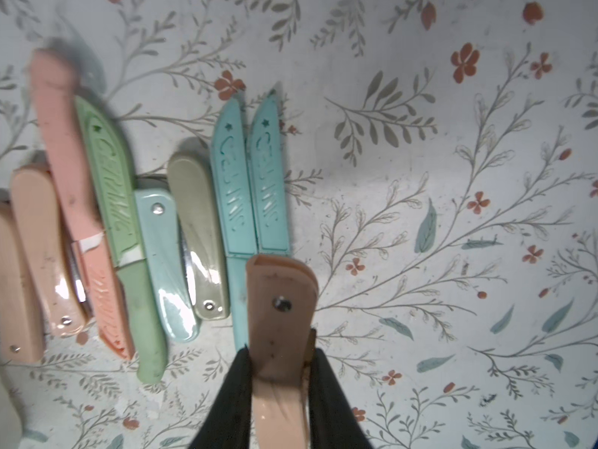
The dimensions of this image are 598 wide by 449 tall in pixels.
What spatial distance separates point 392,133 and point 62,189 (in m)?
0.182

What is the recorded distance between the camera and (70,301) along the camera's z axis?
0.471ft

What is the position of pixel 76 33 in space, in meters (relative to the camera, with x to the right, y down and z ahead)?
(-0.106, -0.085, 0.111)

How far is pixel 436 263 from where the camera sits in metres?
0.181

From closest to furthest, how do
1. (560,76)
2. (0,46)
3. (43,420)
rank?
(0,46) → (560,76) → (43,420)

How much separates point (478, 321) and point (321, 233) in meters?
0.145

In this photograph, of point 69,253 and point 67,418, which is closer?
point 69,253

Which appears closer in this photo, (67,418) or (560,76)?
(560,76)

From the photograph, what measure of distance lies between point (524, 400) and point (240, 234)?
29.0 cm

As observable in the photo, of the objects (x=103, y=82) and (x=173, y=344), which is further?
(x=173, y=344)

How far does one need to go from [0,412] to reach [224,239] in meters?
0.185

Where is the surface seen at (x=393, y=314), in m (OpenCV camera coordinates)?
(0.068, 0.061, 0.190)

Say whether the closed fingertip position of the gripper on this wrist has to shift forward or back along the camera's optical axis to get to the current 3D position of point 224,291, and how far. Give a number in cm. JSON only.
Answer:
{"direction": "forward", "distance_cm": 6.0}

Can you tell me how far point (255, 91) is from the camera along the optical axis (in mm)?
131

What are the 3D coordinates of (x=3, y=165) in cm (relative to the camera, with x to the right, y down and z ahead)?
(-15.8, -2.9, 12.3)

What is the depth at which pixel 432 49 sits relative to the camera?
137 mm

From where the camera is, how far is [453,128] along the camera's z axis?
15.3 cm

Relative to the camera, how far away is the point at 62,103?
112 millimetres

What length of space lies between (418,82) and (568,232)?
15.3cm

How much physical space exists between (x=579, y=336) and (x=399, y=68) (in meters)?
0.254

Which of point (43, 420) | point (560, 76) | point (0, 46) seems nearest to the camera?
point (0, 46)

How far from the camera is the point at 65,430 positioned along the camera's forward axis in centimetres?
18.3

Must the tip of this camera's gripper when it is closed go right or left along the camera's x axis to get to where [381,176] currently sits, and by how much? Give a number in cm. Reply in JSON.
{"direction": "right", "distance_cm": 5.5}

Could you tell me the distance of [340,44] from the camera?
0.130 m

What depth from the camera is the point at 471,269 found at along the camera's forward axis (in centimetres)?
18.7

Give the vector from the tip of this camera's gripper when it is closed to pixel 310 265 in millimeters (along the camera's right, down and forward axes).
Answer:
(13, -24, 72)

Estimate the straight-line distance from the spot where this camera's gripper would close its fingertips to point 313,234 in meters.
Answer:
0.079
